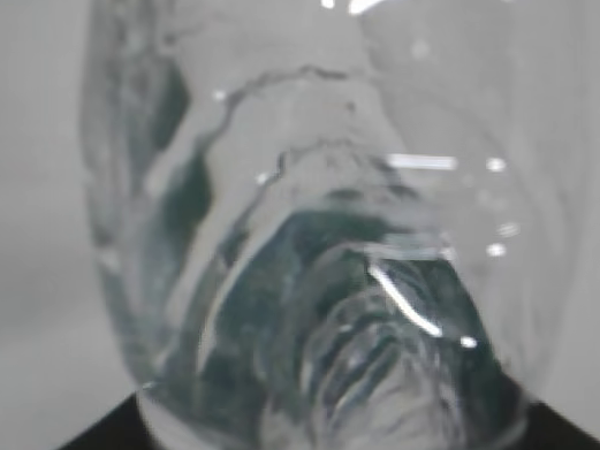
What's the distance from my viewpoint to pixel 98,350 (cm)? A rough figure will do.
About 25 centimeters
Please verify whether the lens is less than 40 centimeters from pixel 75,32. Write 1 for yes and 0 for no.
1
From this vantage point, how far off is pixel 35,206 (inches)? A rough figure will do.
About 10 inches
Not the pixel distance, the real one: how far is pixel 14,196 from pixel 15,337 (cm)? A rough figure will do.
About 6 centimeters
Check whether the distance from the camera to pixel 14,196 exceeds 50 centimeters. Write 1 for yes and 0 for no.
0
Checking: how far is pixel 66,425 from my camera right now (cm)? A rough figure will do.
About 23 centimeters
